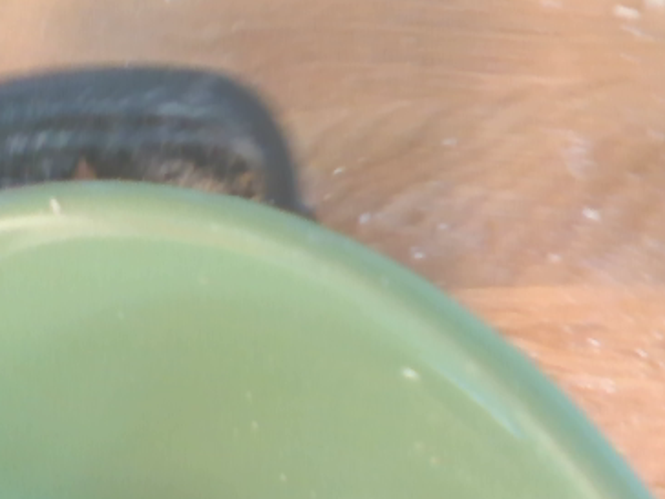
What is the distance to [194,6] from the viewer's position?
31.1 centimetres

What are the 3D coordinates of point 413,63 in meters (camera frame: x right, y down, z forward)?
(0.020, -0.046, 0.277)

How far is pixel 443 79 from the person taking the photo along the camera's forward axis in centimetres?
27.3

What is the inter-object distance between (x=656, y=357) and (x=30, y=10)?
0.210 metres

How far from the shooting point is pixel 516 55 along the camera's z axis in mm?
266

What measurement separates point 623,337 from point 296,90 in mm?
108

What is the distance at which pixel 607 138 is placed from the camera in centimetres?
25.1

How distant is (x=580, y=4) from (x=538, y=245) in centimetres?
5.8

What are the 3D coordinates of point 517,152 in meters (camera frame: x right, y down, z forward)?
(0.044, -0.023, 0.260)

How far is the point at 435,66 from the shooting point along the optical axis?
0.900ft

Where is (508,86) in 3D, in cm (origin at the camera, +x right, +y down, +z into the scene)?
(4.2, -3.9, 26.5)

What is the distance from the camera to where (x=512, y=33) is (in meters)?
0.267

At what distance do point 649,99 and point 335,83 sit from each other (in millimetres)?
81

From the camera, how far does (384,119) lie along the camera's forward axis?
0.278 meters

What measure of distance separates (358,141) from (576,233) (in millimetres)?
62

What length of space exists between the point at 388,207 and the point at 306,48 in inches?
1.94

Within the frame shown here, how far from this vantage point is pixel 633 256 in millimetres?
243

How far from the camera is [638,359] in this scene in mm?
239
